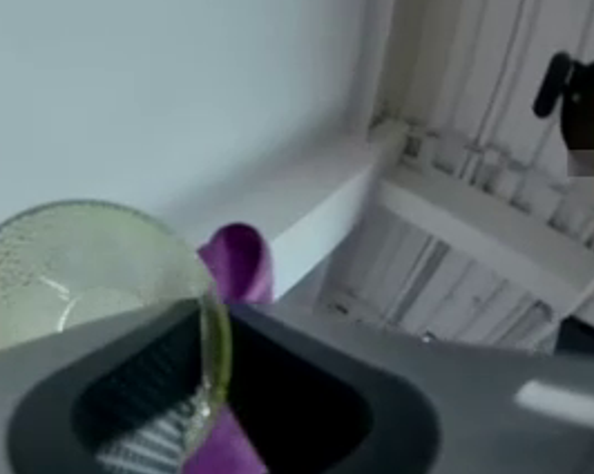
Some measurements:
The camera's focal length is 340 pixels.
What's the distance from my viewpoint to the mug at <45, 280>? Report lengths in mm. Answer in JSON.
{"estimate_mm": 106}
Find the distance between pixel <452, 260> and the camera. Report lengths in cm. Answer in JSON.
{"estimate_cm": 220.0}
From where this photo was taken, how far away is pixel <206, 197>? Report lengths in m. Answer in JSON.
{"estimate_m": 1.146}
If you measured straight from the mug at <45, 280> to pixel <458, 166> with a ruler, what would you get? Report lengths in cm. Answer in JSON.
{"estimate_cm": 201.5}
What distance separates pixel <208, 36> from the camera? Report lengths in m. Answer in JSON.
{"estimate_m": 0.746}
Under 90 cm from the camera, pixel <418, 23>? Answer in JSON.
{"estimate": false}
